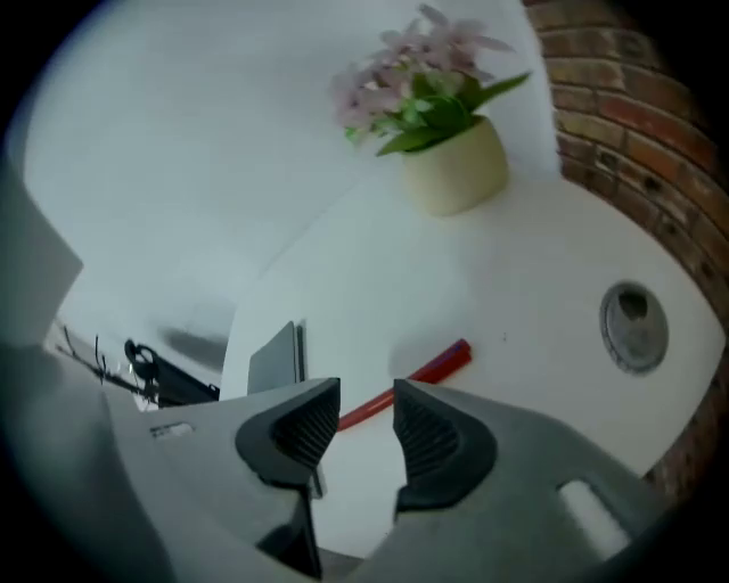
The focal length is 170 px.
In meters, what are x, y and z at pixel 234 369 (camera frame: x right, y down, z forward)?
(-0.337, 0.202, 0.355)

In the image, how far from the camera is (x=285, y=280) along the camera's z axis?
37.5cm

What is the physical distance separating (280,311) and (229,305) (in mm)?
486

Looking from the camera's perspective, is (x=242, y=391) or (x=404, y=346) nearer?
(x=404, y=346)

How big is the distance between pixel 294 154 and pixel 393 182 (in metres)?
0.257

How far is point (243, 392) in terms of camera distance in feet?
0.909

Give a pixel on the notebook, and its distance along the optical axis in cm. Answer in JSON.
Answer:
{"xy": [278, 360], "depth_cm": 21.9}

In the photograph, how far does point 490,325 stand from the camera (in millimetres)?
109

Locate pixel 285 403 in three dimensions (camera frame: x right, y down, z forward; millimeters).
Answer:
(-35, 49, 63)

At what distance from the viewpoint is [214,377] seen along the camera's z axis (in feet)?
3.247

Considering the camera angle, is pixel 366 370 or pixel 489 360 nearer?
pixel 489 360

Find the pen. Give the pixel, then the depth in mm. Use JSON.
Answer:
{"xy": [437, 366], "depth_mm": 109}

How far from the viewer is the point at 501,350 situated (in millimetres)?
96

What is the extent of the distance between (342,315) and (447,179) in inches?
7.57

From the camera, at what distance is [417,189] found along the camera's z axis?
0.613 feet

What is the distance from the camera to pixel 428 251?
6.92 inches

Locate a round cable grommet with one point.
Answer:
(631,325)

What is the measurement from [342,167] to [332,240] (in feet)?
0.742

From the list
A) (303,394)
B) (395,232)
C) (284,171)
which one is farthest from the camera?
(284,171)

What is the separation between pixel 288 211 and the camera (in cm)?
42.9
